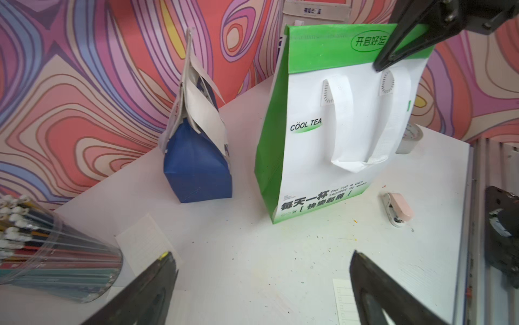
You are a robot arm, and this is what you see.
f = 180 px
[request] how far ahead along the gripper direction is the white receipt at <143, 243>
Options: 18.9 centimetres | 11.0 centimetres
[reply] 18.9 centimetres
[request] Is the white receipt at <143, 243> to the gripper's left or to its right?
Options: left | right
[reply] left
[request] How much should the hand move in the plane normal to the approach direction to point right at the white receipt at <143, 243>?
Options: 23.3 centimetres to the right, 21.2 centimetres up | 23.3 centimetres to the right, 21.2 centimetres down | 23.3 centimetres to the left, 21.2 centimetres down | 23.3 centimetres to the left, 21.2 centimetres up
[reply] 23.3 centimetres to the left, 21.2 centimetres down
